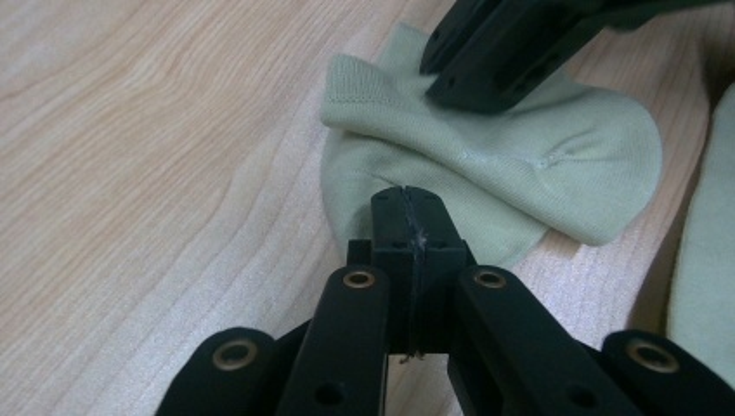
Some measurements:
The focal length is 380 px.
> Depth order question: does the surface at (x=188, y=207) come after the small pale green sock at (x=486, y=174) going away from the camera?
yes
> Now determine: the surface at (x=403, y=203) or the surface at (x=49, y=137), which is farther from the camera?
Looks like the surface at (x=49, y=137).
> Which is the far one, the surface at (x=418, y=269) or the surface at (x=226, y=186)?
My answer is the surface at (x=226, y=186).
> how far away is the surface at (x=253, y=250) from the camera in this shot
Estimated at 11.3 cm.
> How far back from the lens is the surface at (x=75, y=377)?
Estimated at 10.2 cm.
> dist the small pale green sock at (x=486, y=174) to the surface at (x=188, y=207)?
It's about 9.0 cm.
